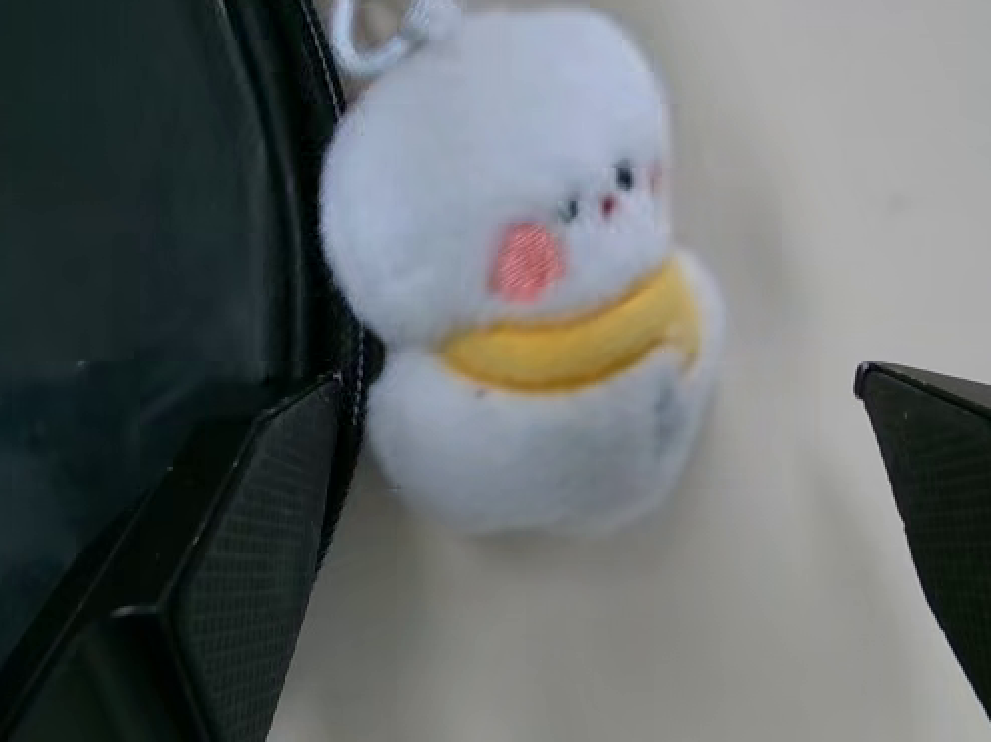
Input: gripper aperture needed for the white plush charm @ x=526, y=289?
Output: approx. 3.9 cm
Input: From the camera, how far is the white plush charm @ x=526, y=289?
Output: approx. 9.0 cm
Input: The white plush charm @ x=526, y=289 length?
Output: approx. 6.8 cm
